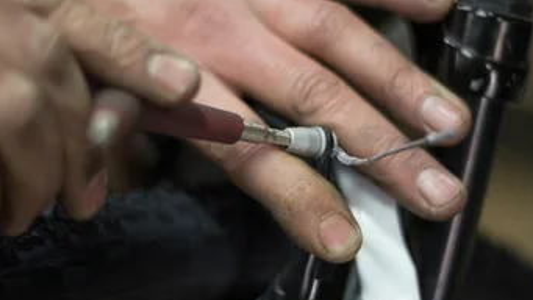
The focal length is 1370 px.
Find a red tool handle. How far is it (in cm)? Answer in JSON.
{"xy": [171, 117], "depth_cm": 45.7}
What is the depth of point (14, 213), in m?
0.47
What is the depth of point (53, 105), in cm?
43.7
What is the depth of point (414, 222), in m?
0.55
